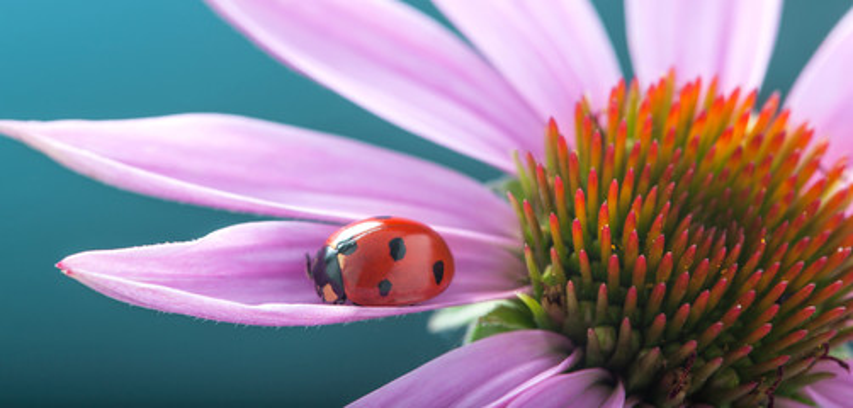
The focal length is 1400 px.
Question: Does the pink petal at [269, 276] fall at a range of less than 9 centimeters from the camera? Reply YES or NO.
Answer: YES

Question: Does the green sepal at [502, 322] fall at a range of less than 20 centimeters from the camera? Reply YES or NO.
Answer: YES

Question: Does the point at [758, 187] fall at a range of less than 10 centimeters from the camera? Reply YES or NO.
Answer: YES

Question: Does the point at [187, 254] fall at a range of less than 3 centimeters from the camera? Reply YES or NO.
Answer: NO

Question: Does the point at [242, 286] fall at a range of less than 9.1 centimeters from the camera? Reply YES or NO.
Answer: YES

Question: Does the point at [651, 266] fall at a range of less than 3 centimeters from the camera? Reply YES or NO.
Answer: NO

